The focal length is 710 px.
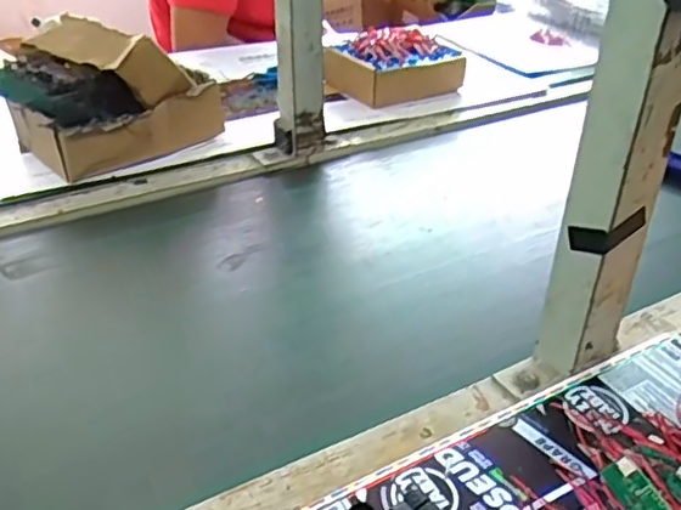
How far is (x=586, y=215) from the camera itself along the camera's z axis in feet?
1.531

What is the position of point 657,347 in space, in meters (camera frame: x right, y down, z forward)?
(0.243, 0.071, 0.544)

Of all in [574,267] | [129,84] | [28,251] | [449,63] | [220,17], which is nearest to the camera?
[574,267]

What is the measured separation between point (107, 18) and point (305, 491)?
1979mm

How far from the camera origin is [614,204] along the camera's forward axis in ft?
1.467

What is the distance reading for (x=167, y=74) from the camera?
0.802 m

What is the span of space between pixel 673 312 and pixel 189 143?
55.9cm

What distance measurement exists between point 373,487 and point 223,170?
48.8cm

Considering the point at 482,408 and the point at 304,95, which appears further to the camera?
the point at 304,95

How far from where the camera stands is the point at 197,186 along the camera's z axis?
79.6cm

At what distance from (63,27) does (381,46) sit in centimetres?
42.5

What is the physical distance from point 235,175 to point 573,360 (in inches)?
18.06

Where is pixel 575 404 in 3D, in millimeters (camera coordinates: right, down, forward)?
(164, 105, 493)

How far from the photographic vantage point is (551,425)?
48.0 centimetres

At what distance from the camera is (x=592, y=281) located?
47.8 centimetres

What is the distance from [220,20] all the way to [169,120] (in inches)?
17.85

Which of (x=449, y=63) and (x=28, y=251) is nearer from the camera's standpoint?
(x=28, y=251)

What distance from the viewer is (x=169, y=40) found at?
1247mm

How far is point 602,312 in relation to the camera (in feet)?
1.630

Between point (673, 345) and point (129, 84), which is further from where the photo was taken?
point (129, 84)

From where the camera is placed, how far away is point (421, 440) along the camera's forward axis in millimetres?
486

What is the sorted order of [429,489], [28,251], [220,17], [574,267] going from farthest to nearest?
[220,17] → [28,251] → [574,267] → [429,489]

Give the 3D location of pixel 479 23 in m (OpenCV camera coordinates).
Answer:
(0.279, -0.465, 1.420)
